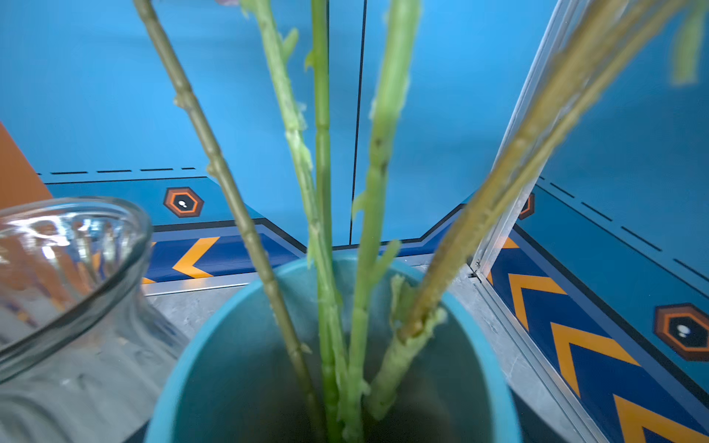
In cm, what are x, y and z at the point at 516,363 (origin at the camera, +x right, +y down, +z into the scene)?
(20.0, 16.5, 29.1)

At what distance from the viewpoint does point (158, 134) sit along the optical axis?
27.6cm

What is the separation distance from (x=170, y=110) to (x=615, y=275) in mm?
504

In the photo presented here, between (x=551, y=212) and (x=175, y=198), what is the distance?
49.2 cm

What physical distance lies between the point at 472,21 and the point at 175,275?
0.504m

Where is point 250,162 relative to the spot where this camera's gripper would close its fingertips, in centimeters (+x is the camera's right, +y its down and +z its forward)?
(-11.9, -11.1, 21.8)

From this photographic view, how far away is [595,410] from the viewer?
290 mm

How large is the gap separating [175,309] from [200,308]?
31 millimetres

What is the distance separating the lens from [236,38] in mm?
244

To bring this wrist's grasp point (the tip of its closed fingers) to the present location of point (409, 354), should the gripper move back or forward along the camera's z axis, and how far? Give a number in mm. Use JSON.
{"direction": "back", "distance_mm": 18}

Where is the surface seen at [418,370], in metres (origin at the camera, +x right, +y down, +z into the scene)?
(0.023, 0.045, 0.077)

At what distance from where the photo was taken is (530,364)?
0.295 meters

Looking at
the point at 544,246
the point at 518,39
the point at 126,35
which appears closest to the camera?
the point at 126,35

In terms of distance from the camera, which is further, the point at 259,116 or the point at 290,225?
the point at 290,225

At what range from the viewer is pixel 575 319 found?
307 millimetres

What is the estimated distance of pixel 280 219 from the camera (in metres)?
0.365

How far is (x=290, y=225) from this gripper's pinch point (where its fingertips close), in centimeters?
29.4

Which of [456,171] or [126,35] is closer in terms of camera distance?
[126,35]

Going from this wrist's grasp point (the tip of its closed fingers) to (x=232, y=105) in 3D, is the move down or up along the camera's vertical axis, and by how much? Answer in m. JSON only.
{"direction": "up", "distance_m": 0.163}

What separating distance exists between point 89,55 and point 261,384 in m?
0.319

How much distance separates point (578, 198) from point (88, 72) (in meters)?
0.539

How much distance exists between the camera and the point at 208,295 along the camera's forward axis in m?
0.344

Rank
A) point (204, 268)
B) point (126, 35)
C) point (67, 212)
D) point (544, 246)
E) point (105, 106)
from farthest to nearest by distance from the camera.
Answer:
point (204, 268) → point (544, 246) → point (105, 106) → point (126, 35) → point (67, 212)

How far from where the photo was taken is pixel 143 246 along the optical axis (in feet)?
0.368

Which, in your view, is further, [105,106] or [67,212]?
[105,106]

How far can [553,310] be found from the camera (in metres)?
0.334

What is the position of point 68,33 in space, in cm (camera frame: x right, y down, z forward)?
(-24.6, -15.0, 22.0)
